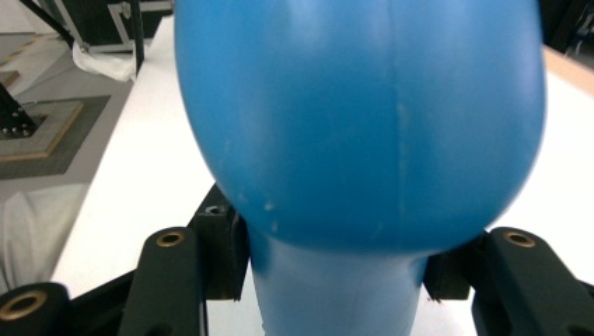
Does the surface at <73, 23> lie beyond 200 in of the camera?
No

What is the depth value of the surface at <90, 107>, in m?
The camera is 1.588 m from the surface at <90, 107>.

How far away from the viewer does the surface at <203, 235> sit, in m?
Roughly 0.074 m from the viewpoint.

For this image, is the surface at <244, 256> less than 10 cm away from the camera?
Yes

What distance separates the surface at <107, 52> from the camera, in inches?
73.6 in, roughly.

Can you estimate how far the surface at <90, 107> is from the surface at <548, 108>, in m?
My estimate is 1.870 m.

